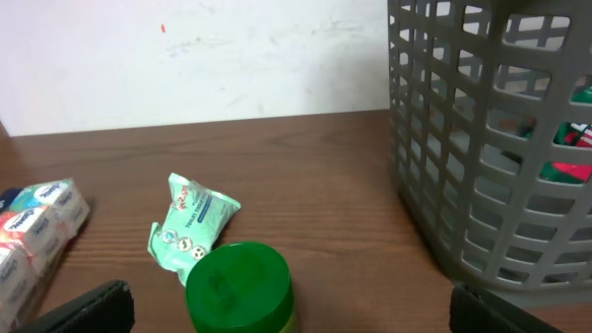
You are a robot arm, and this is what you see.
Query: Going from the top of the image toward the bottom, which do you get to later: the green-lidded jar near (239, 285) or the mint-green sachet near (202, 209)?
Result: the green-lidded jar
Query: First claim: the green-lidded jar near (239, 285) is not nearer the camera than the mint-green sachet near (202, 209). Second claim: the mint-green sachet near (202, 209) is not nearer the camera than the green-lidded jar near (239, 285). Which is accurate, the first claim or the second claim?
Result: the second claim
